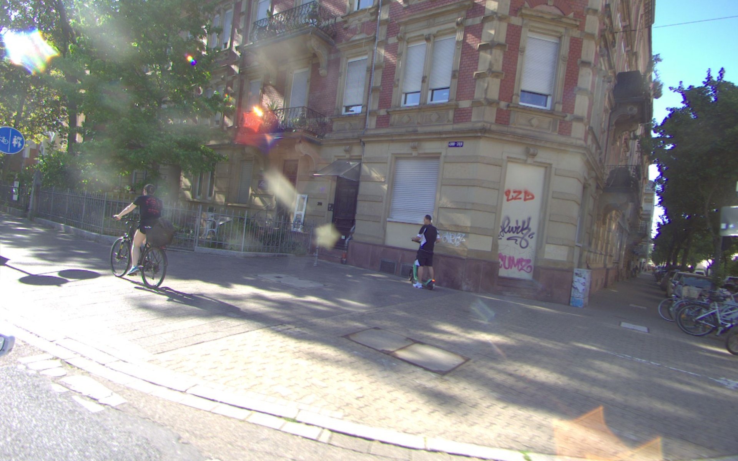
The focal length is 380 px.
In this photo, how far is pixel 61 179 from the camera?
1447 cm

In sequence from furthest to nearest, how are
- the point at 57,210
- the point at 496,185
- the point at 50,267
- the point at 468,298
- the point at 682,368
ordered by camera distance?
the point at 57,210, the point at 496,185, the point at 468,298, the point at 50,267, the point at 682,368

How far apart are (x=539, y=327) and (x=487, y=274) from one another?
3.29 metres

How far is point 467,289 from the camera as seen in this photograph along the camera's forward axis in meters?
10.3

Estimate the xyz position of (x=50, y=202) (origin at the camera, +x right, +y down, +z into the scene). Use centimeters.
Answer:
(-1200, -139, 1424)

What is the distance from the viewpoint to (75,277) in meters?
6.76

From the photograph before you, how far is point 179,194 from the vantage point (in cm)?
2028

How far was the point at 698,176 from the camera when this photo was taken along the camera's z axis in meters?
11.0

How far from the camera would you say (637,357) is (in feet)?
19.5

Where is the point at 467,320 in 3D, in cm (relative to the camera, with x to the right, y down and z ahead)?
(176, 139, 691)

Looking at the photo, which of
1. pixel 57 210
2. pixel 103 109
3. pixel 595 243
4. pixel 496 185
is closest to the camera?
pixel 496 185

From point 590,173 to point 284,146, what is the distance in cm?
1120

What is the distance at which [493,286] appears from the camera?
10456 mm

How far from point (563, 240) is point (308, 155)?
8.93 m

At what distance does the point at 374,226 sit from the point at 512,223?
422 cm

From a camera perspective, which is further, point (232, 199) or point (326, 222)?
point (232, 199)

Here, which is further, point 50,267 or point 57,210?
point 57,210

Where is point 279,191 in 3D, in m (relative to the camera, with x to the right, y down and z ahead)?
(-3.78, -1.96, 15.71)

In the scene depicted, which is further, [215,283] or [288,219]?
[288,219]

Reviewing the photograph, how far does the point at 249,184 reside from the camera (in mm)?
17097

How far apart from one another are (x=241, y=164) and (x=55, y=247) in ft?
28.9

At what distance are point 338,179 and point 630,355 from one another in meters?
10.3

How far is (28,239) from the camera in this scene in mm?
10634
